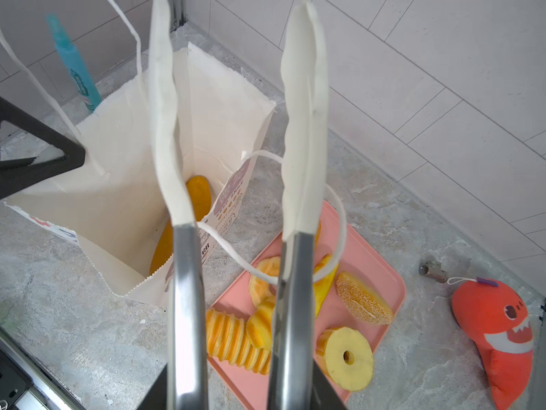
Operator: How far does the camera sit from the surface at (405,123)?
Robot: 56.0 centimetres
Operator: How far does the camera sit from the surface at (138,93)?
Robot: 21.0 centimetres
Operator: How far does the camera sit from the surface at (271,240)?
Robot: 46.4 centimetres
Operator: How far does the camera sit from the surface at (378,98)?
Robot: 55.5 centimetres
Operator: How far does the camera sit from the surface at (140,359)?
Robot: 33.0 centimetres
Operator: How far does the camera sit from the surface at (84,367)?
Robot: 30.2 centimetres
